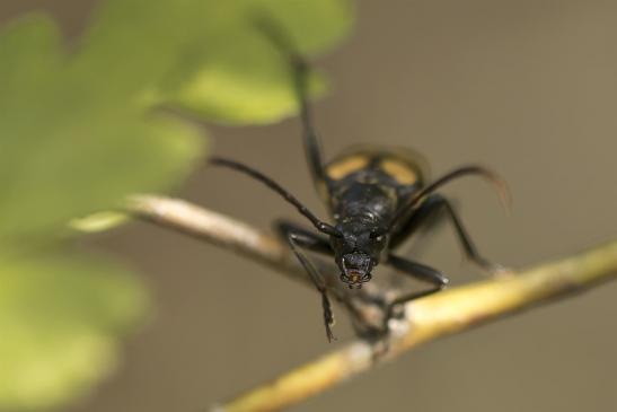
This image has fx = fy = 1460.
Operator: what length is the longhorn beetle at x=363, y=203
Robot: 1.5 centimeters.
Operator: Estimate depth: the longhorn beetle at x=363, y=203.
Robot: 6.8 centimeters.
